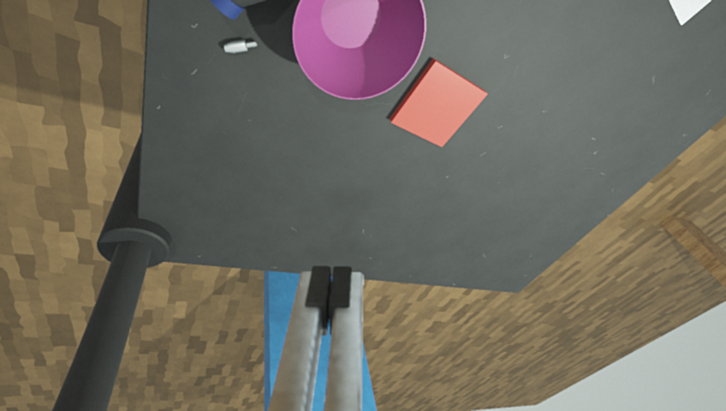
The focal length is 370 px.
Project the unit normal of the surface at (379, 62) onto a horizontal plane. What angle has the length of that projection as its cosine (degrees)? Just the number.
32

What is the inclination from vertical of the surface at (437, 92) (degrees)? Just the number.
90

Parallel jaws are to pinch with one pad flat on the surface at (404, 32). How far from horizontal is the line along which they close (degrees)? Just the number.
30

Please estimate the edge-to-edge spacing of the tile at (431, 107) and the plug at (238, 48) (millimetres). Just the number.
179

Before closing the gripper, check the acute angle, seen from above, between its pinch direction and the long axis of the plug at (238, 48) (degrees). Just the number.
6

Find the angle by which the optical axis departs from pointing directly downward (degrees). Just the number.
46

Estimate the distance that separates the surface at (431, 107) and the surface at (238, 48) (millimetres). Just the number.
232

